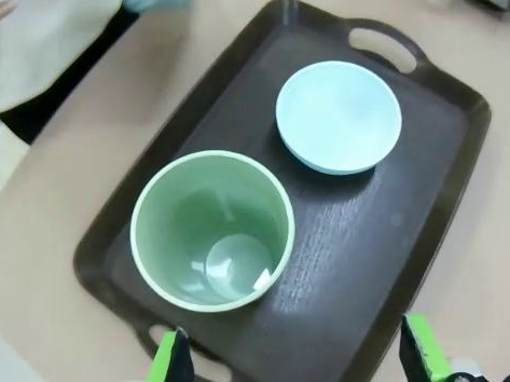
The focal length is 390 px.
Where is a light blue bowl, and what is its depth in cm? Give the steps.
Position in the image: (338, 111)
Opposite edges: (294, 73), (381, 160)
Span in the image = sqrt((381 - 294)^2 + (160 - 73)^2) = 123 px
Real span ≈ 11.3 cm
Depth = focal length * real span / span in the image = 390 * 11.3 / 123 = 35.8 cm
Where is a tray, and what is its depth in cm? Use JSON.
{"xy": [301, 351], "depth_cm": 33.1}
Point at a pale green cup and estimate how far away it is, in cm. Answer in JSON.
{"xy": [212, 227], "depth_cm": 32.1}
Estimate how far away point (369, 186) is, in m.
0.376
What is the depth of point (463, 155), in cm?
38.1
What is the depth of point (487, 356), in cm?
33.5
